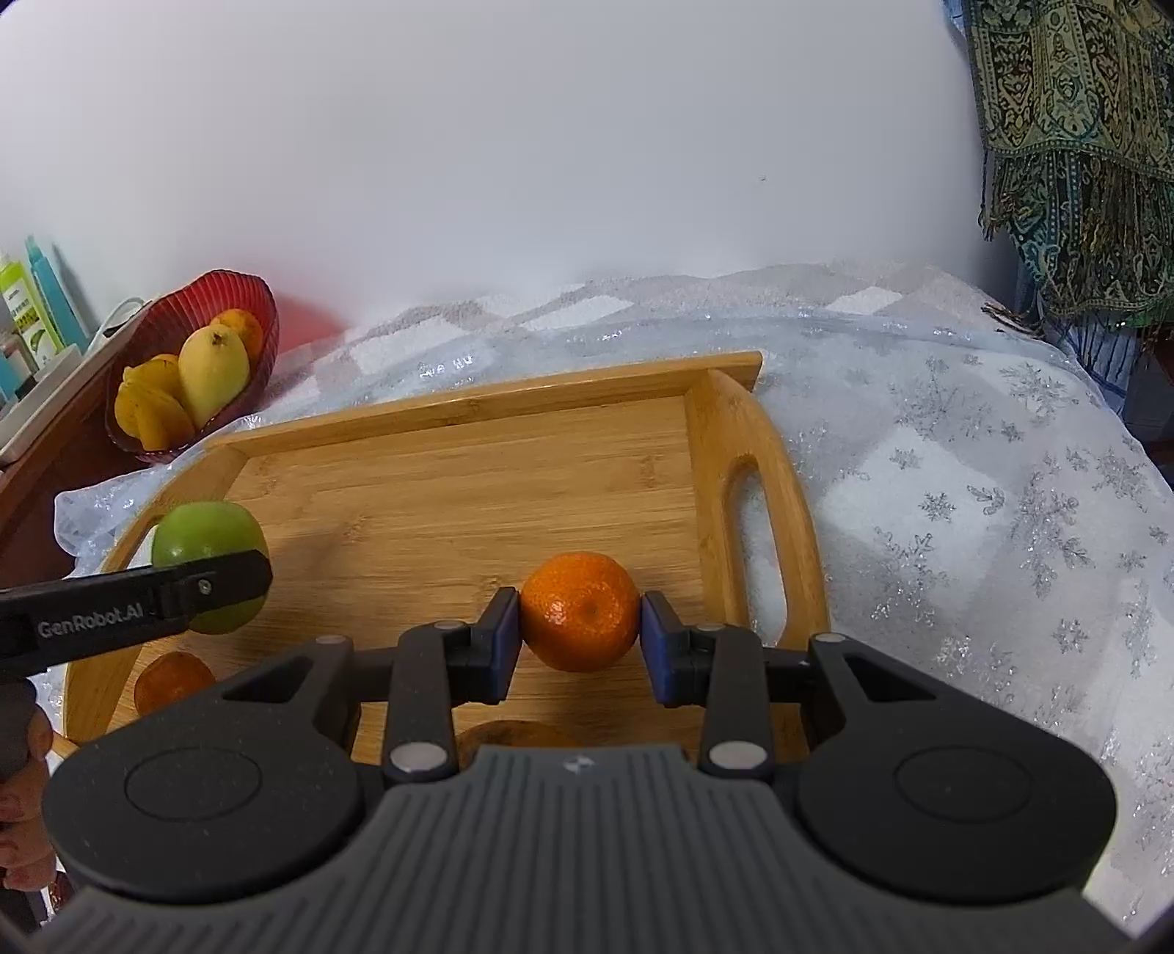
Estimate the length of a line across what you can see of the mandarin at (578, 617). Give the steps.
Actual size ≈ 3.2 cm
Edges: (575, 672), (583, 551)
Size in the image = √((583 − 575)² + (672 − 551)²) = 121 px
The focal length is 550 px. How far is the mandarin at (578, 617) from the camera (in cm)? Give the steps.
Depth = focal length × actual size ÷ size in the image = 550 × 3.2 ÷ 121 = 14.5 cm
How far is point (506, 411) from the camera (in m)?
0.298
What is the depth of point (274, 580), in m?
0.244
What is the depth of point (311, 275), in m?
0.526
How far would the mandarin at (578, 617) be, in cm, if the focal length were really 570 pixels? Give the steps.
Depth = focal length × actual size ÷ size in the image = 570 × 3.2 ÷ 121 = 15.1 cm
